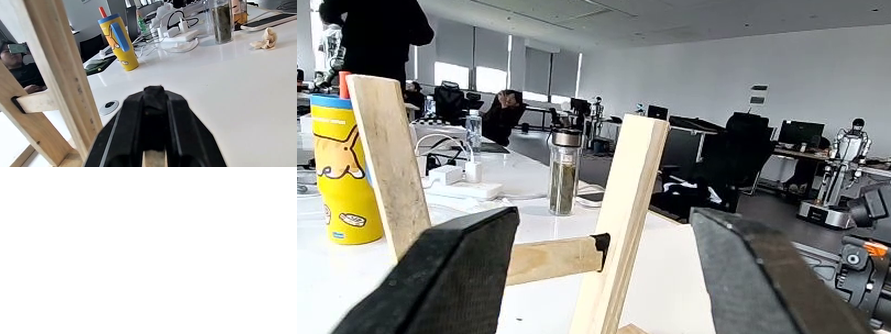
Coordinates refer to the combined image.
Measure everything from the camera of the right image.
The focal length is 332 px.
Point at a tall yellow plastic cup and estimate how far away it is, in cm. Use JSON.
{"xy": [341, 171], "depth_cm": 45.5}
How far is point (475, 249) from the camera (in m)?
0.07
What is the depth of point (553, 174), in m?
0.71
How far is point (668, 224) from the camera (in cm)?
74.1
